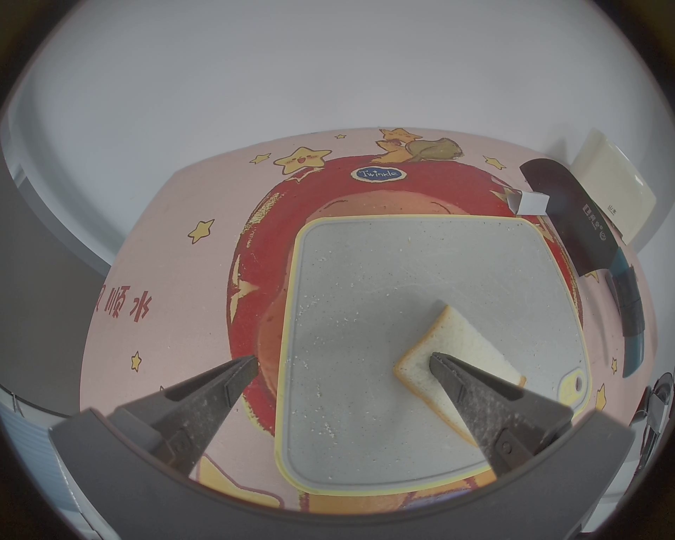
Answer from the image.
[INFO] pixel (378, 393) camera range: 4 inches
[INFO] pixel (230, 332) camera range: 5 inches
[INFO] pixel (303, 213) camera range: 7 inches
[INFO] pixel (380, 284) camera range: 5 inches
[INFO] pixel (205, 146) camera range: 12 inches
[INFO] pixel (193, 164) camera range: 13 inches
